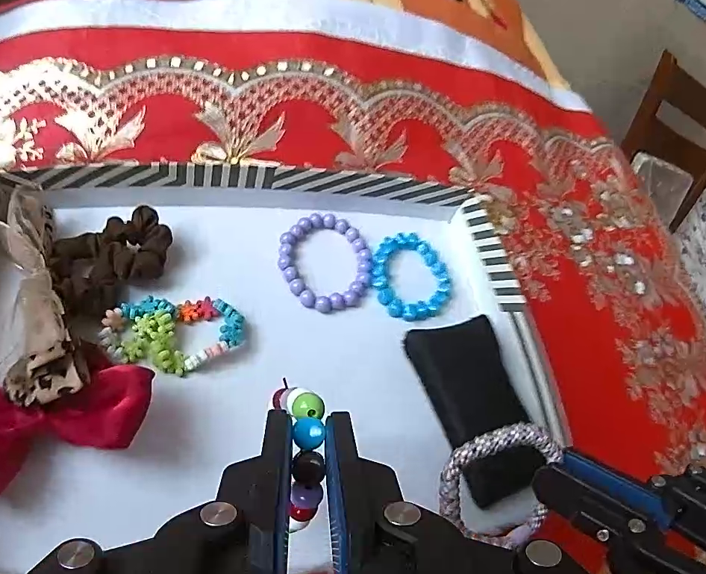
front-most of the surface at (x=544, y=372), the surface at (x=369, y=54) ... the surface at (x=544, y=372)
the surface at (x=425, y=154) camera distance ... 16 in
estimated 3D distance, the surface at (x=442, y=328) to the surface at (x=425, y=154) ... 8 in
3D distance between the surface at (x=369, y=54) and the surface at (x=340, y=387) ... 12 in
